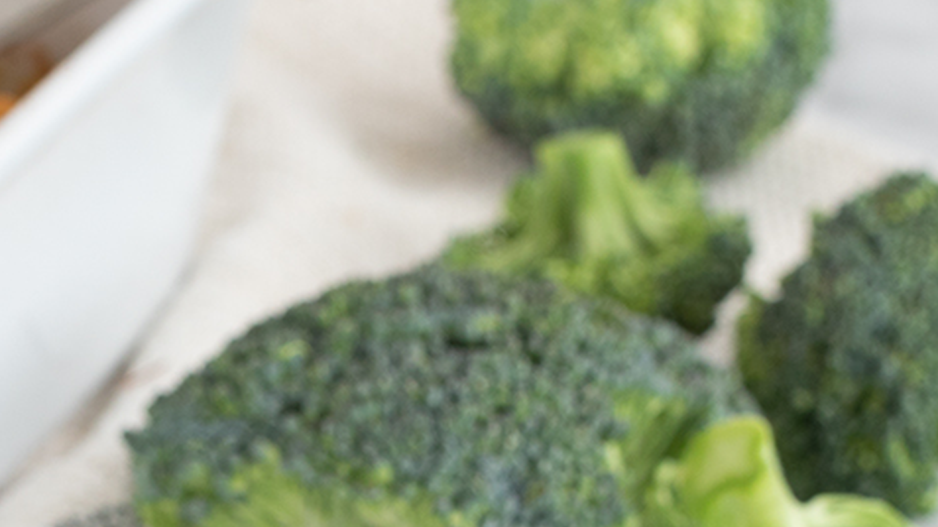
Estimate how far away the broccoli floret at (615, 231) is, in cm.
162.9
